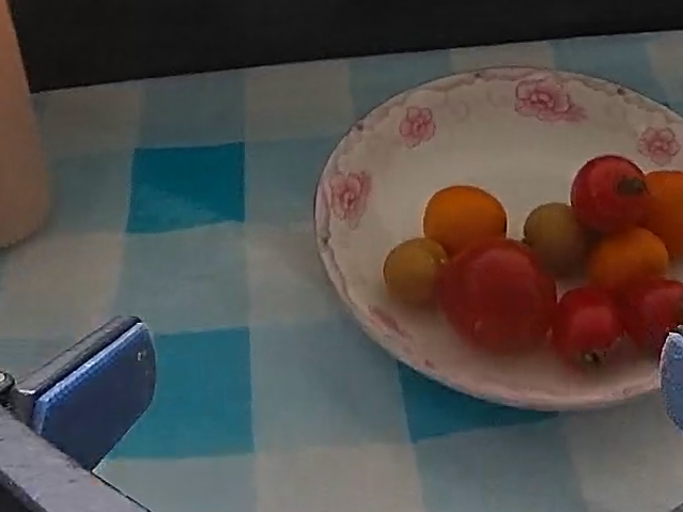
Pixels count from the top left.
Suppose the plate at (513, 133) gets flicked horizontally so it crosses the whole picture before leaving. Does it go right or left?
left
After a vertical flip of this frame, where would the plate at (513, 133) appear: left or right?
right
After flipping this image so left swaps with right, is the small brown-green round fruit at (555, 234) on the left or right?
left
